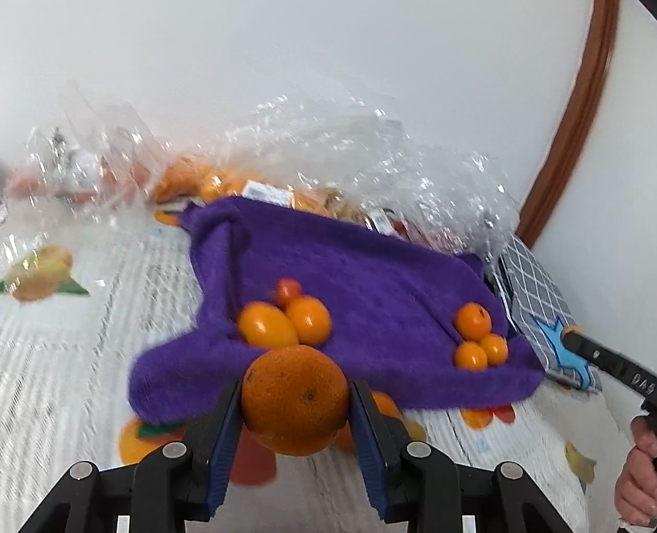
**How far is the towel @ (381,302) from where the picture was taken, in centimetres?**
31.6 centimetres.

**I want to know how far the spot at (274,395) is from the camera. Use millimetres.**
97 millimetres.

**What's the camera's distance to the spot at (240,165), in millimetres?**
377 millimetres.

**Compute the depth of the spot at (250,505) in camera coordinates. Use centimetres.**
11.9 centimetres.

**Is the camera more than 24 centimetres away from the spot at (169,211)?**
Yes.

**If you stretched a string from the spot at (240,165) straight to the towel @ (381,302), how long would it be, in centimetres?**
23.7 centimetres.

